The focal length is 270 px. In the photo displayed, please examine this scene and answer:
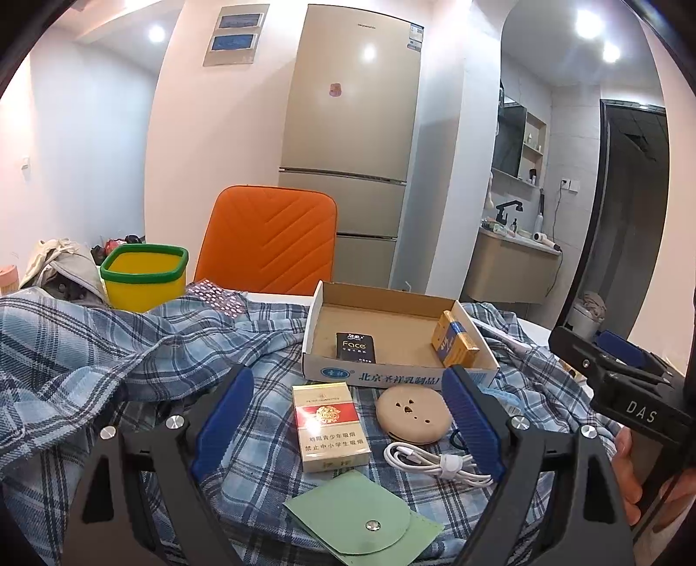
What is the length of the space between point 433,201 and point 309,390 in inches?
51.31

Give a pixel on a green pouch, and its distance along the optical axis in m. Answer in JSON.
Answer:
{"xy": [361, 518], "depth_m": 0.135}

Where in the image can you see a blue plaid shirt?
(109, 348)

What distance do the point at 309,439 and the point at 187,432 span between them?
0.507ft

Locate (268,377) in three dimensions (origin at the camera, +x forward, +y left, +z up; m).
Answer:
(0.282, 0.090, -0.094)

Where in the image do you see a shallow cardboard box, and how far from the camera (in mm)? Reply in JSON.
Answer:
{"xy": [392, 379], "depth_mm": 288}

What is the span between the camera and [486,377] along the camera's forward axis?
291mm

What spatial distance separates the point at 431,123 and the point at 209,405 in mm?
1654

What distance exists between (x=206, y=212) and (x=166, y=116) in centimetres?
71.6

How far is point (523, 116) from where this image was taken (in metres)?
1.34

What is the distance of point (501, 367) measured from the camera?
1.153 ft

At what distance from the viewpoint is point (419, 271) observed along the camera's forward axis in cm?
147.0

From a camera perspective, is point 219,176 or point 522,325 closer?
point 522,325

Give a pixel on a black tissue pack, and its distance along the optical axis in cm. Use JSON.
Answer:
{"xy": [356, 347], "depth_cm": 32.3}

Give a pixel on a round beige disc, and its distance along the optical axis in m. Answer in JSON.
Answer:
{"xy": [413, 412], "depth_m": 0.250}

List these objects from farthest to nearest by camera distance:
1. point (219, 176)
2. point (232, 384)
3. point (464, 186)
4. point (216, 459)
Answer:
point (219, 176), point (464, 186), point (232, 384), point (216, 459)

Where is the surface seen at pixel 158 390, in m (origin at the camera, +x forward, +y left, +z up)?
(0.158, 0.146, -0.074)

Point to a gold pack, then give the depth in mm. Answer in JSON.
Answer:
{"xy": [455, 344], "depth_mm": 327}

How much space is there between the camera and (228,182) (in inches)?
53.31

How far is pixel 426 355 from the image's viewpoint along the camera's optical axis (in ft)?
1.19

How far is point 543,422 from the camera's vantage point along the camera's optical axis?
24.6 cm

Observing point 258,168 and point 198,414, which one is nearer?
point 198,414

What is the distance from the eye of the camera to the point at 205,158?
4.117 ft
